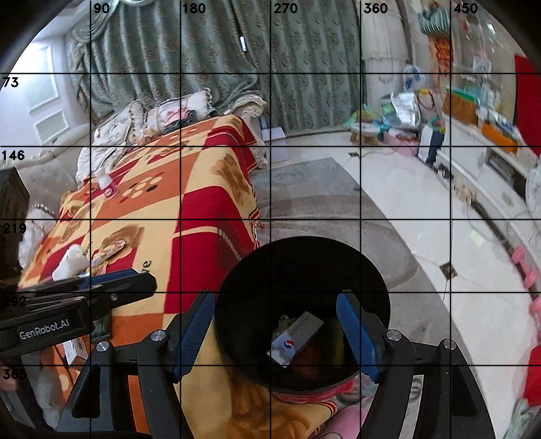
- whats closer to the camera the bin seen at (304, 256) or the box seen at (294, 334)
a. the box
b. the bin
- b. the bin
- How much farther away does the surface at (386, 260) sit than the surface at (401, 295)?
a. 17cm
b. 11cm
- b. 11cm
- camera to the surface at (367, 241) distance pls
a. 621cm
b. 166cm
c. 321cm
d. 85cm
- d. 85cm
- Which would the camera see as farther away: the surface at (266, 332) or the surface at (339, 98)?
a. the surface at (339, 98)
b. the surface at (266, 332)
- a. the surface at (339, 98)
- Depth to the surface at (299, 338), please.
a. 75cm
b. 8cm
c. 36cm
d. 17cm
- c. 36cm
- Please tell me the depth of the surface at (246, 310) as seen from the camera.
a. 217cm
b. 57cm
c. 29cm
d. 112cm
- c. 29cm
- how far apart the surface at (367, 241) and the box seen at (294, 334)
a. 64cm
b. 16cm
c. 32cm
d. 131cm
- a. 64cm
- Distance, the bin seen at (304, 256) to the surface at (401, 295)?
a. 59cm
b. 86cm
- a. 59cm
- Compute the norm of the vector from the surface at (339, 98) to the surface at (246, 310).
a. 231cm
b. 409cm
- a. 231cm
